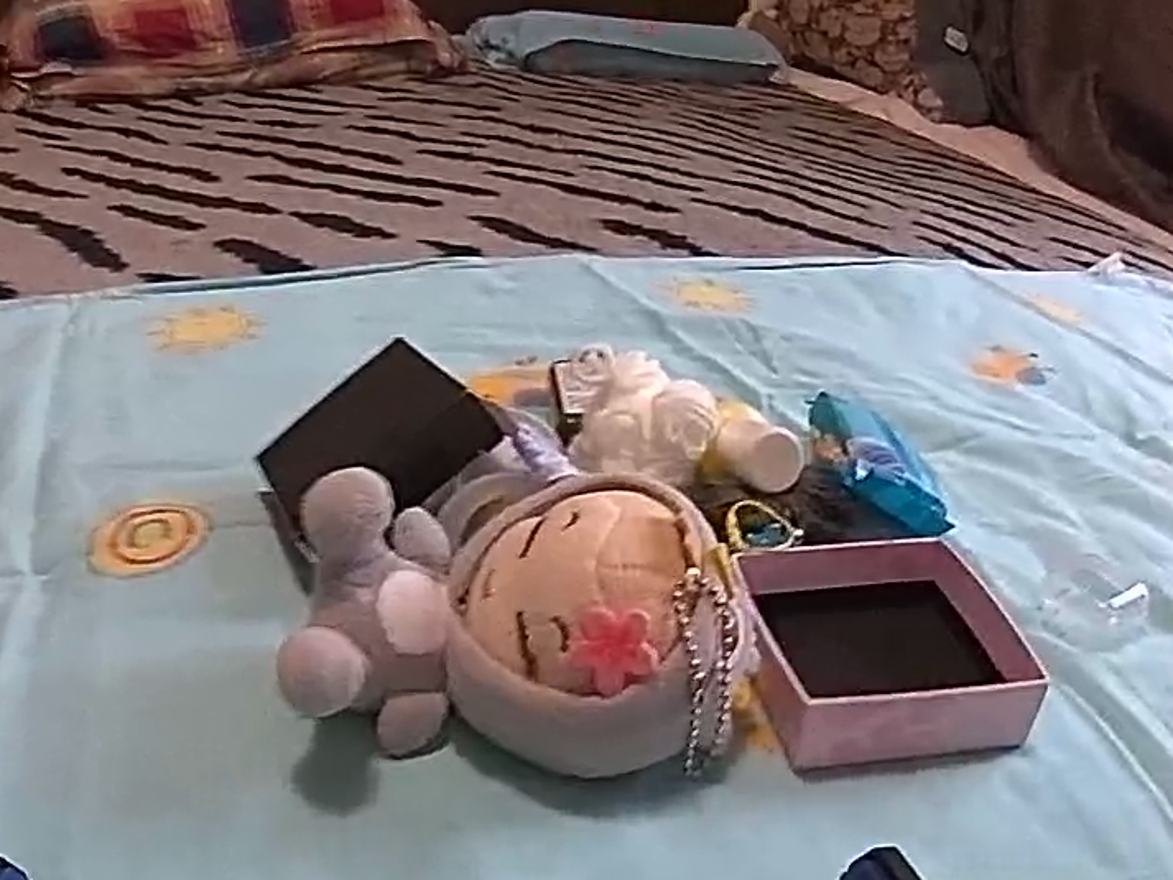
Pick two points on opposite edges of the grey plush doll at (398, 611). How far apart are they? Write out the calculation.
True size ~ 3.6 cm
Edge pixels: (310, 611), (448, 611)
Size in pixels = 448 - 310 = 138 px
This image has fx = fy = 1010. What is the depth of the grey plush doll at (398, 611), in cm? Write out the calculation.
Depth = focal length * true size / size in pixels = 1010 * 3.6 / 138 = 26.3 cm
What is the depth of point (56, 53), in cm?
128.4
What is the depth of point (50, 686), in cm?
27.8
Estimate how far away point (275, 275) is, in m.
0.588
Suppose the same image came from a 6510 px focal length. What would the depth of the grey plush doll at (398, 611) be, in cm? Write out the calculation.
Depth = focal length * true size / size in pixels = 6510 * 3.6 / 138 = 169.8 cm
